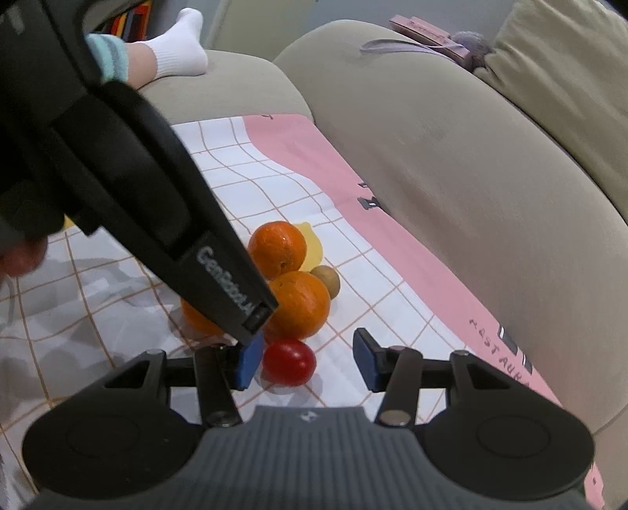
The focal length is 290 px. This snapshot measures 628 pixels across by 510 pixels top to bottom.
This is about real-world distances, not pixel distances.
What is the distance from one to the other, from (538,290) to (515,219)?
104 millimetres

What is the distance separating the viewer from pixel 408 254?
337 millimetres

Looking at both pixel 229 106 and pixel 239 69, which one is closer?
pixel 229 106

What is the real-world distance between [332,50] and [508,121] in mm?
349

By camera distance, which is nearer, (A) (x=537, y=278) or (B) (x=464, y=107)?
(A) (x=537, y=278)

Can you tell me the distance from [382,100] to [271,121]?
183 millimetres

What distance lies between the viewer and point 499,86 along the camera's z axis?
35.1 centimetres

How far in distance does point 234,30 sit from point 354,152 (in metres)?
1.569

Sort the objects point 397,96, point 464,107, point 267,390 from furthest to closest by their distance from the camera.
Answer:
point 397,96
point 464,107
point 267,390

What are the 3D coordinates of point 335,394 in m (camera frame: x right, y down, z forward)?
(0.017, 0.086, 0.182)

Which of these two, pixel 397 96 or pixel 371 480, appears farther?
pixel 397 96

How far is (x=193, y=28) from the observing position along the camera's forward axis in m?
0.351

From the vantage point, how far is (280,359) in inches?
6.42

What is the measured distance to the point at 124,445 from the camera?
39mm

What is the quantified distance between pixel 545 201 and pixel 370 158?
0.279 m

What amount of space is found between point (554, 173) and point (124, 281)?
0.513 metres

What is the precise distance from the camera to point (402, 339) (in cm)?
24.0

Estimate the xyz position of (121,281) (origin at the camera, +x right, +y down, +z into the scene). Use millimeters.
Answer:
(-128, 12, 169)

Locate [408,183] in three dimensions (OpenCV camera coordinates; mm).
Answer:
(145, -119, 407)

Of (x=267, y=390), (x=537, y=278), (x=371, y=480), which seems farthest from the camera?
(x=537, y=278)

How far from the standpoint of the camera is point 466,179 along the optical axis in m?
0.361

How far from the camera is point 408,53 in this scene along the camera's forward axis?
1.303 feet

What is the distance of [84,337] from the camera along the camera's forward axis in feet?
0.437
